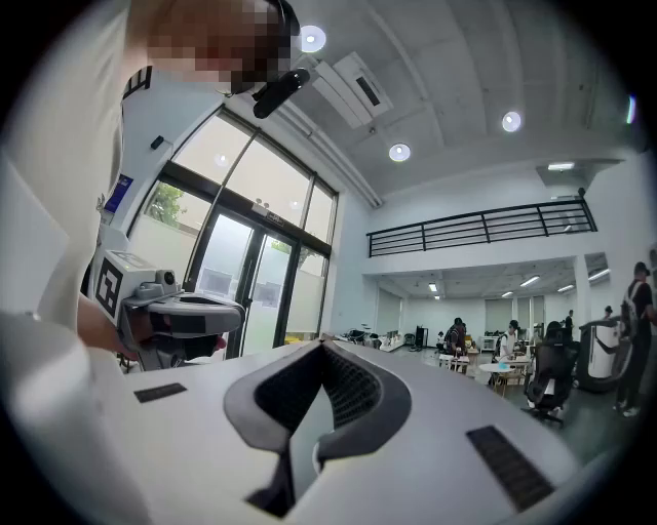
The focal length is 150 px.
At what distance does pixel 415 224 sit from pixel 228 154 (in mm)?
4423

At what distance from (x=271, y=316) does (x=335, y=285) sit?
1.498 metres

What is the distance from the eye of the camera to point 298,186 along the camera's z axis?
10.732ft

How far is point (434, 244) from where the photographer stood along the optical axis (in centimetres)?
328.9

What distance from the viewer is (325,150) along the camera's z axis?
3155 millimetres

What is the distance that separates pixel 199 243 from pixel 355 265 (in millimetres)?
3388

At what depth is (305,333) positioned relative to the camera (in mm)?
3041

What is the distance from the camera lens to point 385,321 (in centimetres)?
572.2

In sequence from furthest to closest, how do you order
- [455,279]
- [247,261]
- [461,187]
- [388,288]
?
[388,288] → [455,279] → [461,187] → [247,261]

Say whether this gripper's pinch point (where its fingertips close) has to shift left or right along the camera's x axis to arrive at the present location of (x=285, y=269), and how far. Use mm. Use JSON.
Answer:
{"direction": "left", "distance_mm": 736}

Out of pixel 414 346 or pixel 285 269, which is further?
pixel 414 346

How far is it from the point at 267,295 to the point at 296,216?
1717 millimetres

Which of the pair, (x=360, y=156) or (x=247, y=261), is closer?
(x=247, y=261)

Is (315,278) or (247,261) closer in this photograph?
(247,261)

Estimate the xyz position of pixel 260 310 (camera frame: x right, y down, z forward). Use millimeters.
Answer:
(-1079, 737, 2385)

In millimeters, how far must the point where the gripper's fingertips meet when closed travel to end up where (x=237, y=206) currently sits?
2642

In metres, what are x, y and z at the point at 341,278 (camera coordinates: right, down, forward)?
(0.358, 0.302, 3.559)

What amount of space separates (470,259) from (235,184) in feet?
15.458

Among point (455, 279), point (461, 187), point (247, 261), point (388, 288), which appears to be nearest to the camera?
point (247, 261)

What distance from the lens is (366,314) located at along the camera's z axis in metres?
4.310

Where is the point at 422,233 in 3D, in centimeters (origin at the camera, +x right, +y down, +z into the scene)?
(245.4, -82.0, 352.4)

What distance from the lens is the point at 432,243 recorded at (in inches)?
130.72

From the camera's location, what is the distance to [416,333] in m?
6.512

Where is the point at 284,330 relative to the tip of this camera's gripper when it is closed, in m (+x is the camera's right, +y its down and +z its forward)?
(-0.723, 1.113, 2.488)

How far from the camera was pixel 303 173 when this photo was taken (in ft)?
11.224

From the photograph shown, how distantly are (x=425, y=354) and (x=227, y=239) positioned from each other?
7418mm

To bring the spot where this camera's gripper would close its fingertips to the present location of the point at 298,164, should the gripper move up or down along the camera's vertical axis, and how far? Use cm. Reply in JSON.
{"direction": "up", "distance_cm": 245.5}
